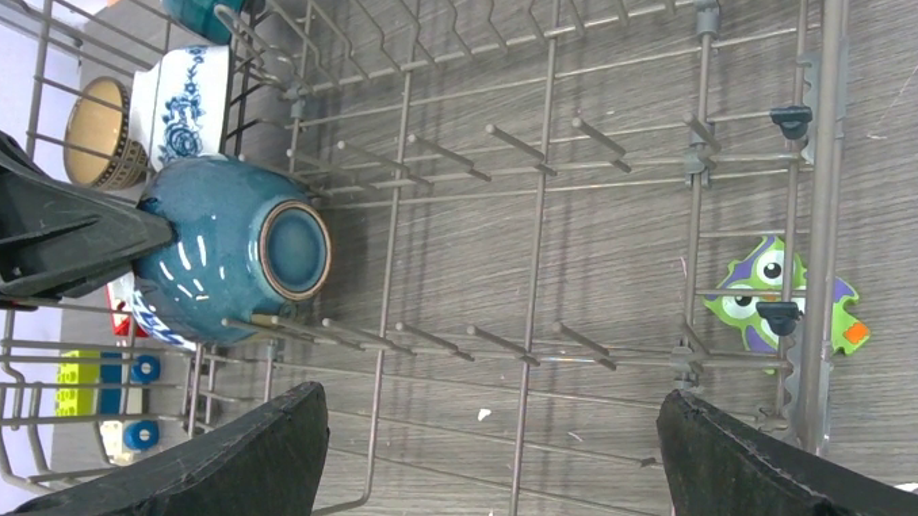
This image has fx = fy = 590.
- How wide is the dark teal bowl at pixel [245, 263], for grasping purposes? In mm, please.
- Something like 93 mm.
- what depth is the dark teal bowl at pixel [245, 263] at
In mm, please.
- 328 mm from the camera.
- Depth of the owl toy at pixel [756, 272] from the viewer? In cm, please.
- Estimated at 29.1 cm.
